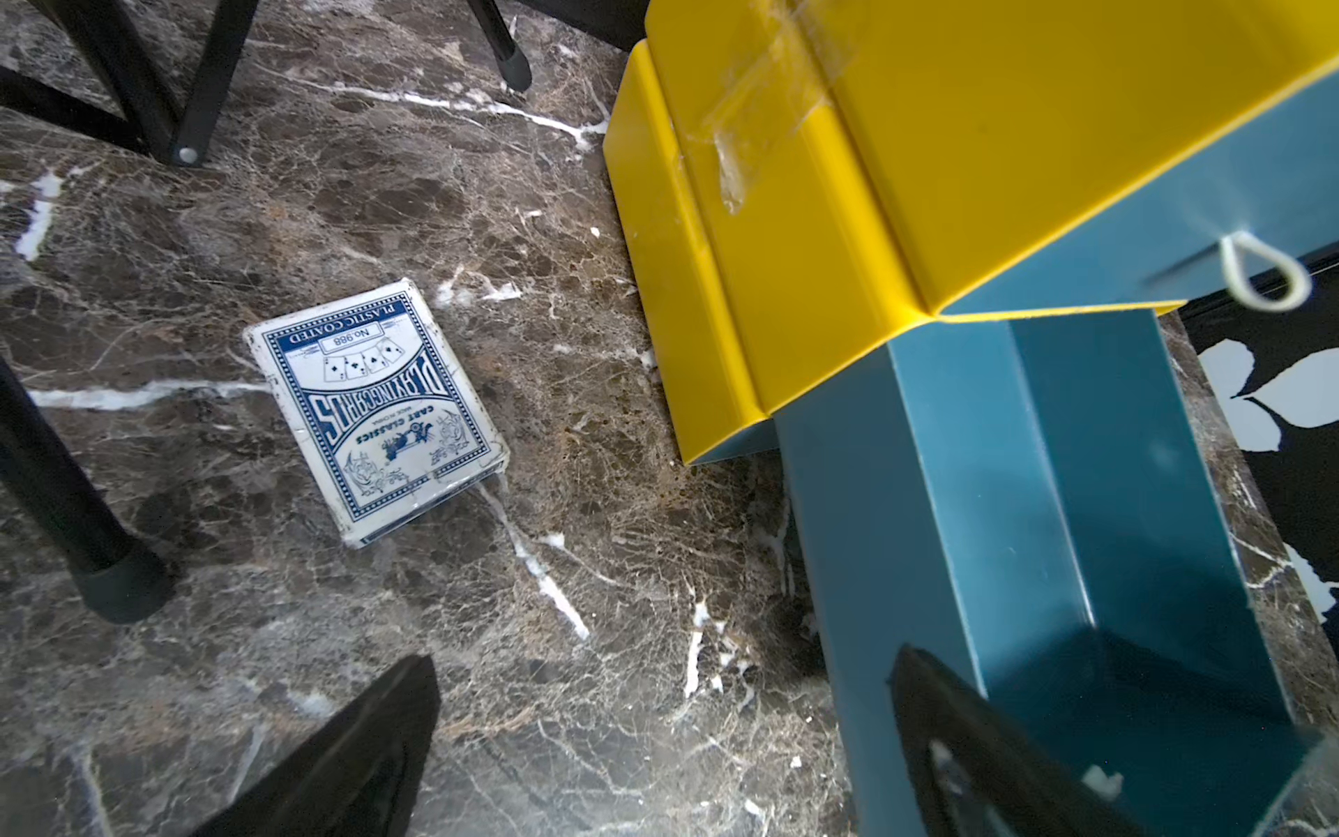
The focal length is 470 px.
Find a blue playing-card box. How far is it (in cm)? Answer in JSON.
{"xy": [376, 412], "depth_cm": 19.1}
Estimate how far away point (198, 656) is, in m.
0.16
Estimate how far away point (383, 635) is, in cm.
18.1
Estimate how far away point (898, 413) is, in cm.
13.4
